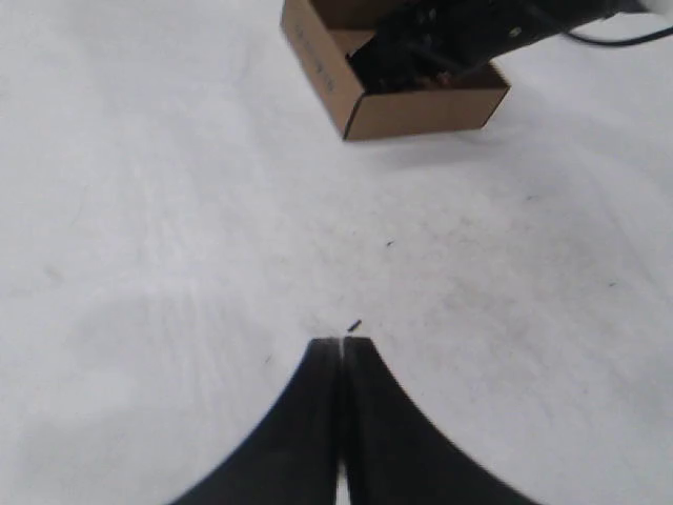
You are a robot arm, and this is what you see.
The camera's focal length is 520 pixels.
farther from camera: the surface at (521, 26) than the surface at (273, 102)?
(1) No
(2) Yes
(1)
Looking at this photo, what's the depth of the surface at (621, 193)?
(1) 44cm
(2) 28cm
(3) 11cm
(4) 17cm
(1)
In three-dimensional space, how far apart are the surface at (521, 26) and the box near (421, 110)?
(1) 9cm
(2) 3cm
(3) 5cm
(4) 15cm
(1)
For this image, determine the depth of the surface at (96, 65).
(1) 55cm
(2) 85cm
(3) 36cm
(3)
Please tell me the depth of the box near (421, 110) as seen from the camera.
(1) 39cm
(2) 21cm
(1)
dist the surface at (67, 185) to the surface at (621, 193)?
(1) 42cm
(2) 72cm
(1)
